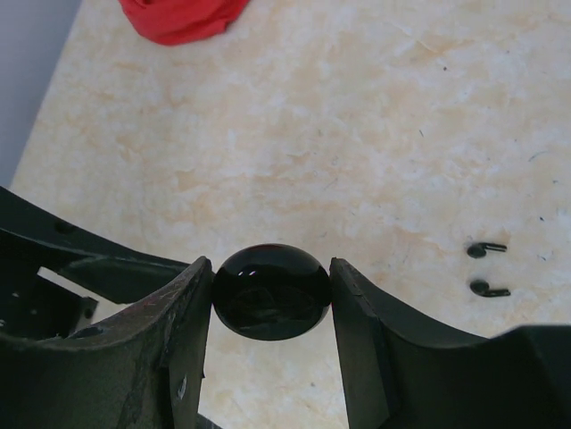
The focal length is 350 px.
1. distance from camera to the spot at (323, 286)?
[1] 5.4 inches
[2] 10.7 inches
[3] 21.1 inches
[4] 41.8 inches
1
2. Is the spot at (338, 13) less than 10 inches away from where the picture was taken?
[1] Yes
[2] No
2
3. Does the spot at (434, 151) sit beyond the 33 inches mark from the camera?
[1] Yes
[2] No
2
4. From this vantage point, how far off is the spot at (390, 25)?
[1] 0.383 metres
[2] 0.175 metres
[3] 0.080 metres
1
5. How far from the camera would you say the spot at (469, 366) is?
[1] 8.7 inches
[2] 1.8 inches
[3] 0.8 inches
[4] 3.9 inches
2
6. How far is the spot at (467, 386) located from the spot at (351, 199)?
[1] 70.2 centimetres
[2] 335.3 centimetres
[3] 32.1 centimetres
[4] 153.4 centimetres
3
